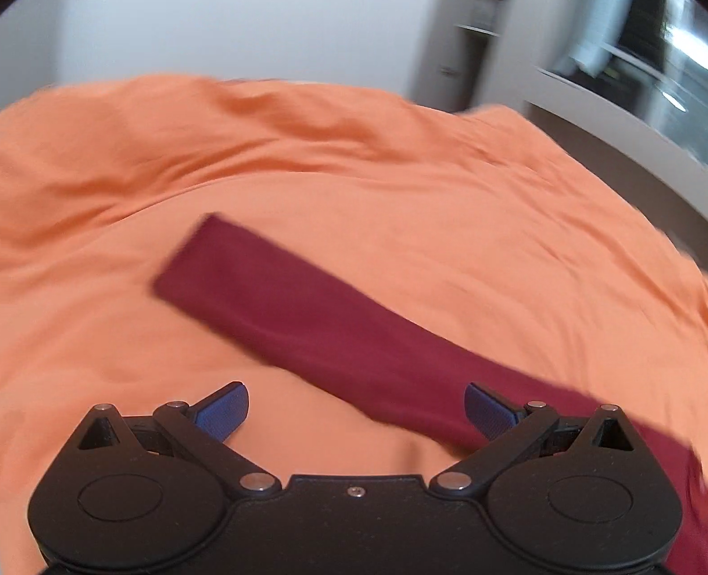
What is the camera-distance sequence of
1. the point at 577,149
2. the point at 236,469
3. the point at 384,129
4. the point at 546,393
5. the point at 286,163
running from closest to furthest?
the point at 236,469 → the point at 546,393 → the point at 286,163 → the point at 384,129 → the point at 577,149

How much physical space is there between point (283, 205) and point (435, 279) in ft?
0.623

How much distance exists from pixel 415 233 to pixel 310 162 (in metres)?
0.186

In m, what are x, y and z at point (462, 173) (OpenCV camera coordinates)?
(0.236, -0.253, 0.679)

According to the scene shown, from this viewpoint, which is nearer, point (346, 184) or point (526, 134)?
point (346, 184)

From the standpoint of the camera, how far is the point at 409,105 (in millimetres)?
662

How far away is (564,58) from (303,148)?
1848 millimetres

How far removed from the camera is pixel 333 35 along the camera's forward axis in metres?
1.160

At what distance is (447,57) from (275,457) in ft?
6.884

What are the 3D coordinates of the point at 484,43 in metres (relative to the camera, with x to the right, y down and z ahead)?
(0.819, -1.580, 1.605)

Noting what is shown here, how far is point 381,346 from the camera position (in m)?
0.259

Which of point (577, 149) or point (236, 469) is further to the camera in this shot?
point (577, 149)

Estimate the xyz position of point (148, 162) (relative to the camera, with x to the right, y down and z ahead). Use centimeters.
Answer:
(-23.6, -14.6, 31.3)

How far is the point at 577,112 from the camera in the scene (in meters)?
1.203

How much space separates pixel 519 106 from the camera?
1.414 m

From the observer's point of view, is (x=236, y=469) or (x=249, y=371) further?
(x=249, y=371)

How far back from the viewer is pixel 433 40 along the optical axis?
143.7 centimetres

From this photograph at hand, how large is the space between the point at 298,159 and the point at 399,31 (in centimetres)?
143.2

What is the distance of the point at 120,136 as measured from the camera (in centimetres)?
28.0

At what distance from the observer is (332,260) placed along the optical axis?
0.324 metres

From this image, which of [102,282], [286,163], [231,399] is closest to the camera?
[231,399]

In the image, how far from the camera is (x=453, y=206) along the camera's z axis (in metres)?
0.531

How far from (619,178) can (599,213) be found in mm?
972
